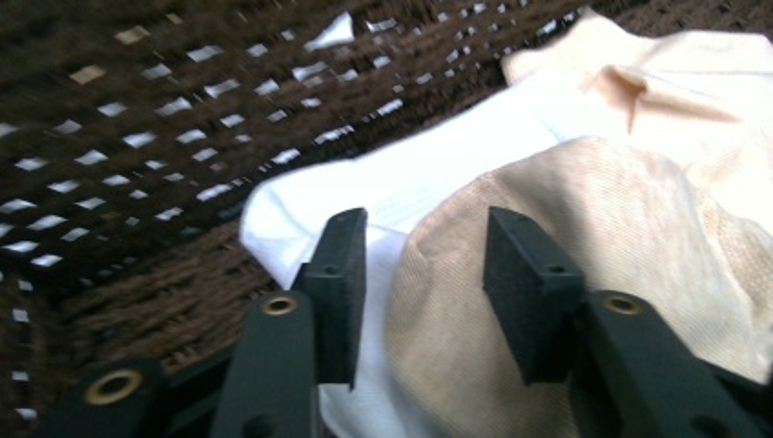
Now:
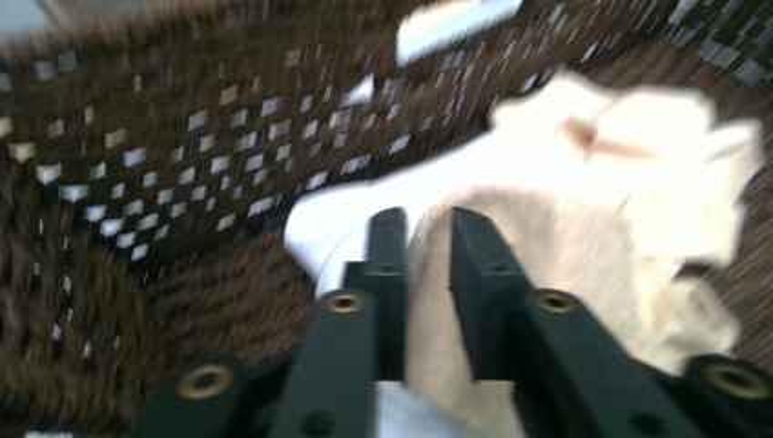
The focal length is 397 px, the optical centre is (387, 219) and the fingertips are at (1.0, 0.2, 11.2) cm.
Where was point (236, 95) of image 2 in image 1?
[144, 41]
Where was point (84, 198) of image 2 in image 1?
out of view
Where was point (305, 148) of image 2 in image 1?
[262, 118]
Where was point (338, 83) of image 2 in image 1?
[298, 26]
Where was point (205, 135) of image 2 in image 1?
[104, 105]
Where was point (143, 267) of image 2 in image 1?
[52, 278]
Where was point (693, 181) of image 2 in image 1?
out of view
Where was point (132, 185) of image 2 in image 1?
[1, 176]
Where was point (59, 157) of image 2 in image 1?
out of view
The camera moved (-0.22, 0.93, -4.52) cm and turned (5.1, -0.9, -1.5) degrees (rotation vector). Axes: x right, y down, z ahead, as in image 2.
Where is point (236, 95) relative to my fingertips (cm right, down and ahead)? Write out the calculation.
Same point in image 1: (144, 41)
Lens distortion: small
Corrected for the turn = (144, 41) rotated by (-5.1, 0.9, 1.5) degrees = (165, 77)
Shift in x = 165 - 236 = -71 px
Pixels from centre = 165 - 387 = -222 px
Depth = (focal length × move right - pixels from centre × move ahead) / shift = (397 × (-0.22) - (-222) × (-4.52)) / (-71) = (-87.34 - 1003.44) / (-71) = -1090.78 / (-71) = 15.4 cm
Right of the camera = (x - centre x) × depth / focal length = (236 - 387) × 15.4 / 397 = -5.9 cm
Down from the camera = (y - centre y) × depth / focal length = (95 - 219) × 15.4 / 397 = -4.8 cm
Offset = (right, down, depth) - fingertips = (-5.9, -4.8, 15.4) - (1.0, 0.2, 11.2) = (-6.9, -5.0, 4.2) cm
Between the fingers? no
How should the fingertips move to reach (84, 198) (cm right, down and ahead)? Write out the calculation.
Same point in image 1: out of view, so can't triangulate
Depth ≈ 14.7 cm
Right of the camera = (x - centre x) × depth / focal length = (84 - 387) × 14.7 / 397 = -11.2 cm
Down from the camera = (y - centre y) × depth / focal length = (198 - 219) × 14.7 / 397 = -0.8 cm
Offset = (right, down, depth) - fingertips = (-11.2, -0.8, 14.7) - (1.0, 0.2, 11.2) = (-12.2, -1.0, 3.5) cm
Between the fingers? no
